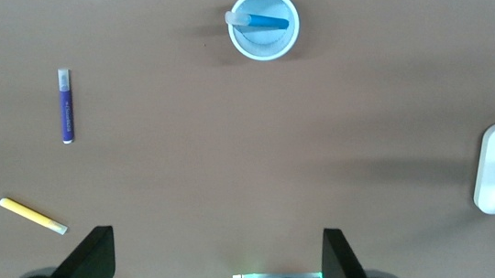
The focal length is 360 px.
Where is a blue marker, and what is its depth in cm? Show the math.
Pixel: (62, 72)
Endpoints: (63, 68), (68, 143)
Size in the image = sqrt((68 - 63)**2 + (143 - 68)**2) = 75 px
Physical size ~ 13.2 cm
Depth = focal length * physical size / size in the image = 360 * 13.2 / 75 = 63.4 cm
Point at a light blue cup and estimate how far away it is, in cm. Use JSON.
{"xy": [259, 43], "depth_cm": 55.2}
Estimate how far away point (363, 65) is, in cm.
56.0
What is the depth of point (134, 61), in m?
0.576
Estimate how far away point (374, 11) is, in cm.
53.3
